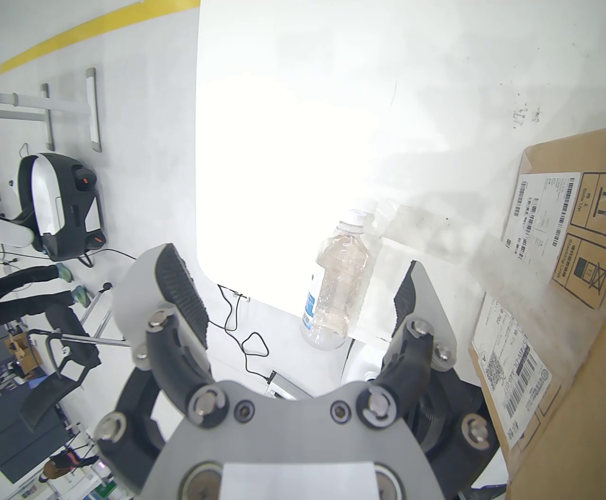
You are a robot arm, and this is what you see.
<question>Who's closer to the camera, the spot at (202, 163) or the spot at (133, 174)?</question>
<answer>the spot at (202, 163)</answer>
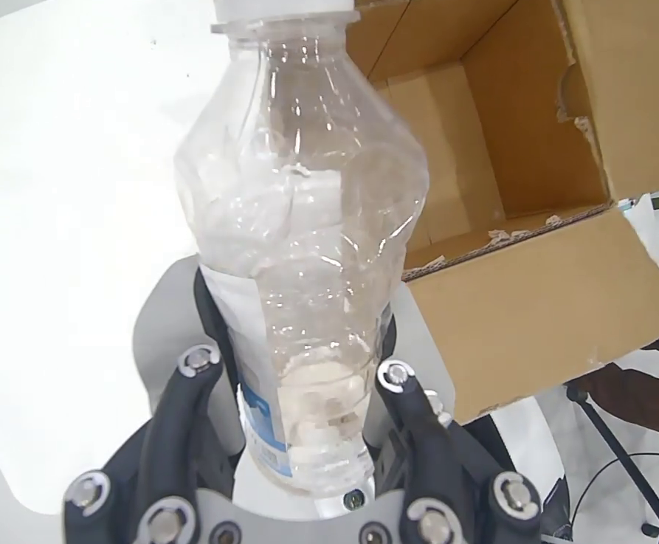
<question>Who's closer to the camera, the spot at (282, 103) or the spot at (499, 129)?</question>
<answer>the spot at (282, 103)</answer>
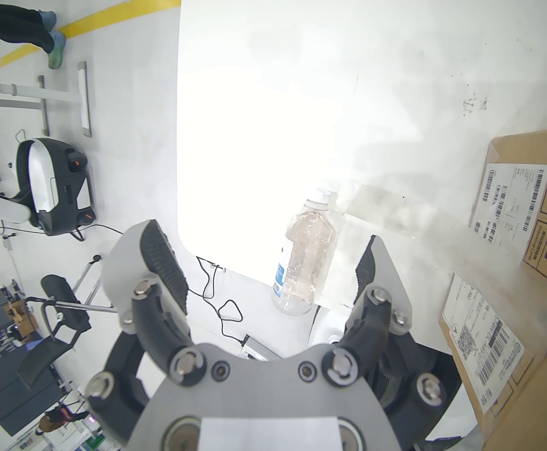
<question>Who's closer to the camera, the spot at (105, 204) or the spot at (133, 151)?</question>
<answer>the spot at (133, 151)</answer>
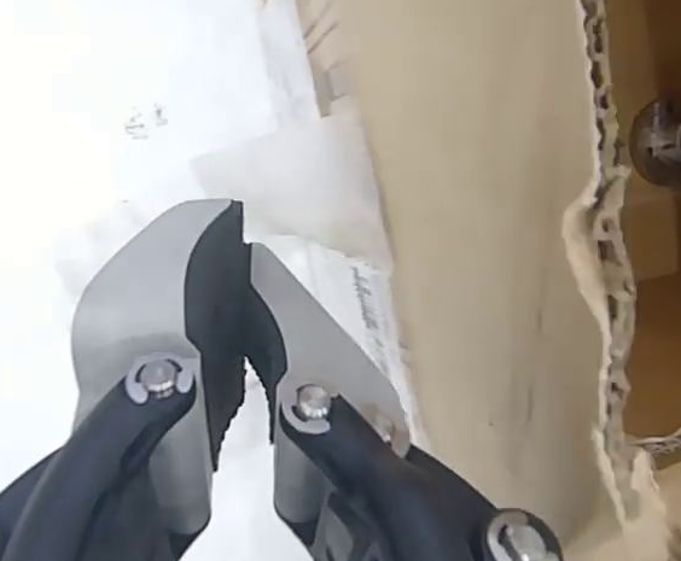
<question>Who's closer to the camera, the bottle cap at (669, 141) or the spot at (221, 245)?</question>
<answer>the spot at (221, 245)</answer>
